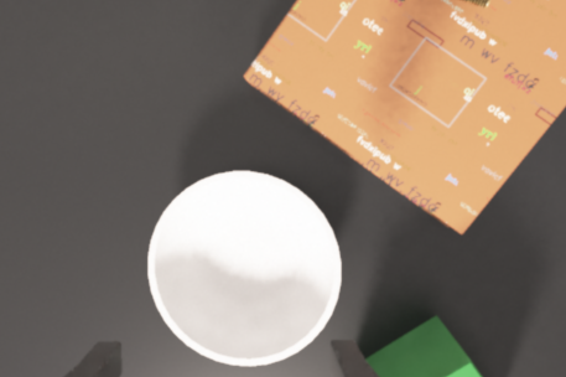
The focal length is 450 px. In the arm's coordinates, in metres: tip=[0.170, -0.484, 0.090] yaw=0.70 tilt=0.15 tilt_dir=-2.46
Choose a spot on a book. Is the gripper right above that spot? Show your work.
Book: at (444, 55)
Where the gripper would land: (258, 291)
Gap right in the picture ~ 0.090 m
Gap up in the picture ~ 0.119 m
Picture right, in the arm's axes = (cos(yaw), sin(yaw)) = (cos(0.70), sin(0.70)) = (0.765, 0.644)
Picture up, in the arm's axes = (-sin(yaw), cos(yaw)) = (-0.644, 0.765)
Move = gap right * picture right + gap up * picture up = 0.090 * (0.765, 0.644) + 0.119 * (-0.644, 0.765) = (-0.008, 0.149) m
Goal = tip + move = (0.170, -0.484) + (-0.008, 0.149) = (0.162, -0.335) m
Length of the move = sqrt((-0.008)**2 + 0.149**2) = 0.149 m
Lined up (within 0.02 m)? 0.149 >= 0.02, so no
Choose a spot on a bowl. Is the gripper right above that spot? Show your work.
Bowl: at (244, 268)
Where the gripper would land: (258, 291)
Gap right in the picture ~ -0.007 m
Gap up in the picture ~ 0.011 m
Picture right, in the arm's axes = (cos(yaw), sin(yaw)) = (cos(0.70), sin(0.70)) = (0.765, 0.644)
Picture up, in the arm's axes = (-sin(yaw), cos(yaw)) = (-0.644, 0.765)
Move = gap right * picture right + gap up * picture up = -0.007 * (0.765, 0.644) + 0.011 * (-0.644, 0.765) = (-0.012, 0.004) m
Goal = tip + move = (0.170, -0.484) + (-0.012, 0.004) = (0.158, -0.480) m
Length of the move = sqrt((-0.012)**2 + 0.004**2) = 0.013 m
Lined up (within 0.02 m)? 0.013 < 0.02, so yes
